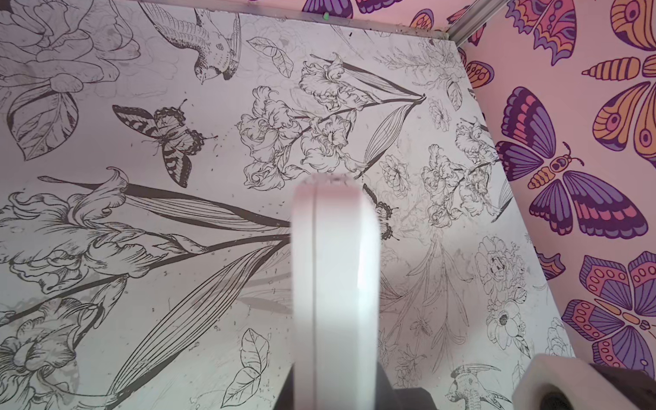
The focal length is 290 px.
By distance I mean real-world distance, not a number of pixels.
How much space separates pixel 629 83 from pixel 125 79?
0.714 metres

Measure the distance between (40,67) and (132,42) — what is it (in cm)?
8.3

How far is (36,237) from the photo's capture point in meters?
0.243

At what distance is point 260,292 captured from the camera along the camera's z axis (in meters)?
0.310

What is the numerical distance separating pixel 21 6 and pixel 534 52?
748 millimetres

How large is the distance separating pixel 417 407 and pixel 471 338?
1.081 feet

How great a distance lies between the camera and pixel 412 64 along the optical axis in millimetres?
540

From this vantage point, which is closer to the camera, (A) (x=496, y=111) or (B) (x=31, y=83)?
(B) (x=31, y=83)

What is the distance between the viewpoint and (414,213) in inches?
17.44

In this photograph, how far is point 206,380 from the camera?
0.268 metres

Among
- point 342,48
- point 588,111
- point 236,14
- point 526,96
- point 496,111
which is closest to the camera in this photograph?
point 236,14

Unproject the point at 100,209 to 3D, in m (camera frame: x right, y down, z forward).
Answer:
(-0.204, 0.004, 0.267)

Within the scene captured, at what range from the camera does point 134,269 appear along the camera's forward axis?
0.266m

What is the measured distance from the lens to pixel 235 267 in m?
0.305

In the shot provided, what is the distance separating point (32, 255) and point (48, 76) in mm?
155

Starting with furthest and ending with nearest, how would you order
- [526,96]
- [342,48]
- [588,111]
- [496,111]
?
[496,111], [526,96], [588,111], [342,48]

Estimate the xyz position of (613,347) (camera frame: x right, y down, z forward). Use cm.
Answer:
(55.0, 25.7, 53.9)

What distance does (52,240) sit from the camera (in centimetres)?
24.6

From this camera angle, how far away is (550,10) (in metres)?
0.529

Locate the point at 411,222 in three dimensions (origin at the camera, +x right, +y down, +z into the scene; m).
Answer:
(0.126, 0.026, 0.434)

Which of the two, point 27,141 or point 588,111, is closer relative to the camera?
point 27,141

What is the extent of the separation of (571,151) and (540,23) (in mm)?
234

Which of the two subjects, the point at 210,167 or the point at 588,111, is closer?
the point at 210,167
